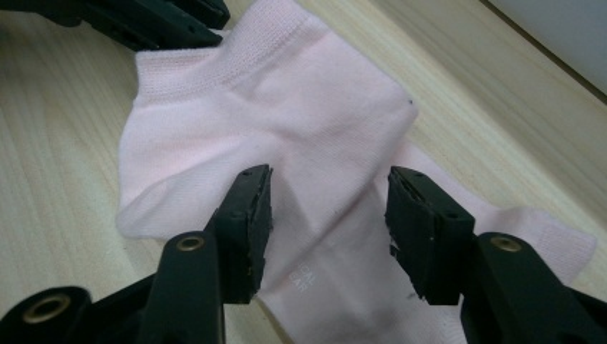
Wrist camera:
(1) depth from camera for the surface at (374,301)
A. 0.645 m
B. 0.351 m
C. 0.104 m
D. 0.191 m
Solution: C
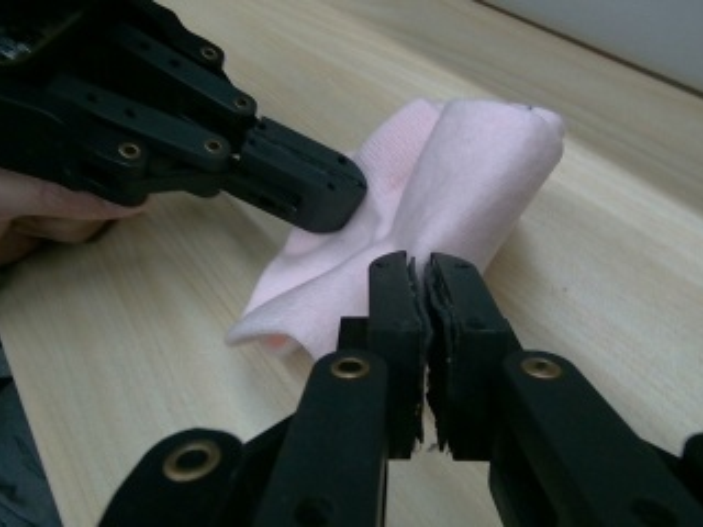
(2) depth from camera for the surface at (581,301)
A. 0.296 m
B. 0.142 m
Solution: B
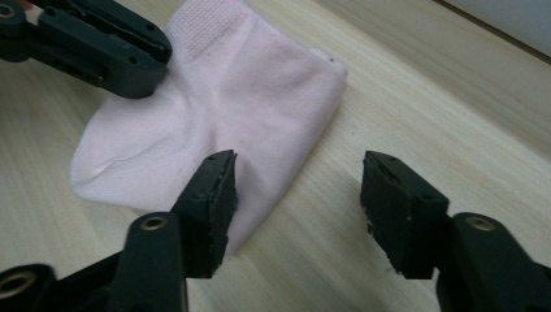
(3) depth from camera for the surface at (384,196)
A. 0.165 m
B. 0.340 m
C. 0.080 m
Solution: C
